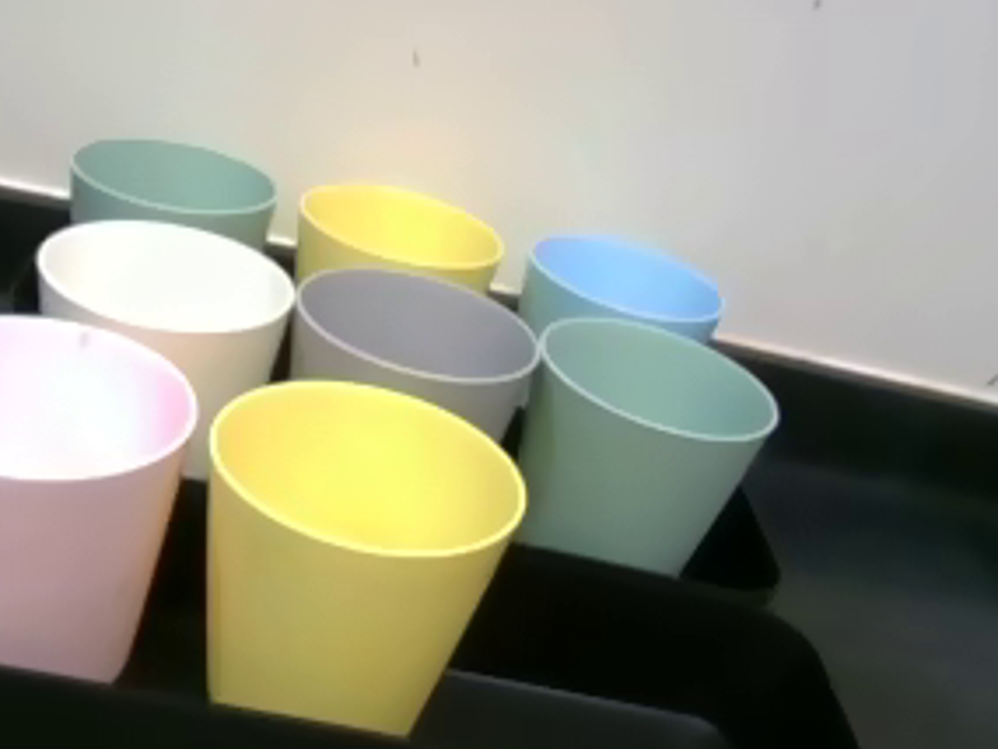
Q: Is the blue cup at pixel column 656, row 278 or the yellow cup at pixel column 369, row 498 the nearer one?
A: the yellow cup
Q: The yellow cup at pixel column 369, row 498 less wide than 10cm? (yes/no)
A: yes
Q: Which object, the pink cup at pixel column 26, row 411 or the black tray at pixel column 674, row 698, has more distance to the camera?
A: the black tray
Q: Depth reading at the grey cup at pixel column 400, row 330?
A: 37.6cm
